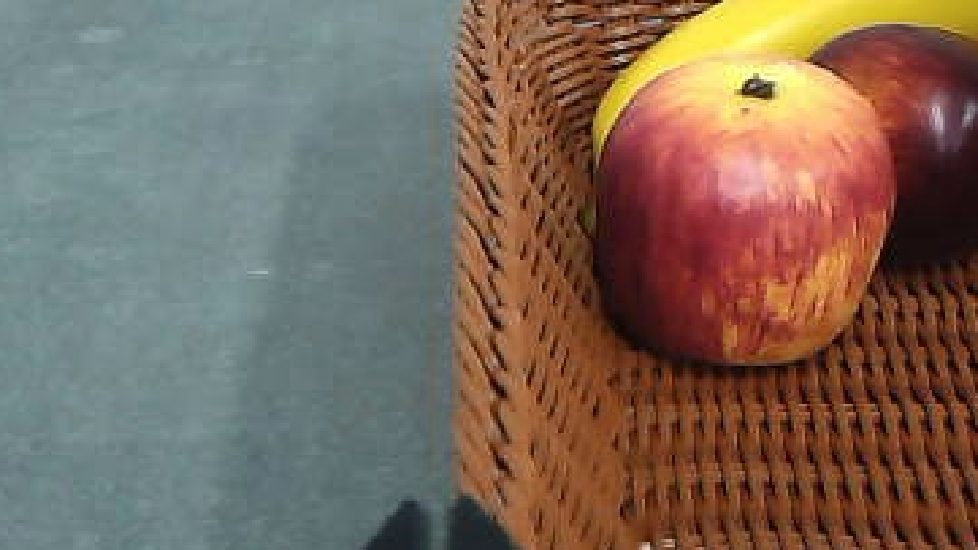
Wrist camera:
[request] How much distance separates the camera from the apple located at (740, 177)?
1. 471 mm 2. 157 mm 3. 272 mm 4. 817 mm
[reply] 3. 272 mm
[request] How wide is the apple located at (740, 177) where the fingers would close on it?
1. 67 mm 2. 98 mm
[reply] 1. 67 mm
